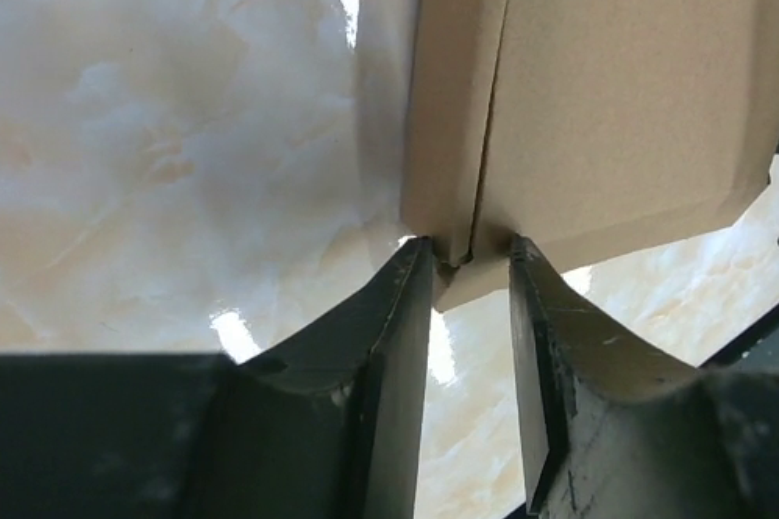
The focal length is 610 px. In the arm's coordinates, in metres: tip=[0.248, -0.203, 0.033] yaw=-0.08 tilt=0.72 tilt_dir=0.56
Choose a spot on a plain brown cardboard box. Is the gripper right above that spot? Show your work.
Plain brown cardboard box: pixel (618, 32)
Going straight down, the gripper lands at: (469, 253)
Gap right in the picture ≈ 0.038 m
Gap up in the picture ≈ 0.050 m
Picture right, in the arm's axes = (cos(yaw), sin(yaw)) = (cos(-0.08), sin(-0.08)) = (0.997, -0.080)
Picture up, in the arm's axes = (-sin(yaw), cos(yaw)) = (0.080, 0.997)
Move = gap right × picture right + gap up × picture up = 0.038 × (0.997, -0.080) + 0.050 × (0.080, 0.997) = (0.042, 0.047) m
Goal = tip + move = (0.248, -0.203) + (0.042, 0.047) = (0.290, -0.156) m
Length of the move = √(0.042² + 0.047²) = 0.063 m
Lined up (within 0.02 m)? 0.063 ≥ 0.02, so no
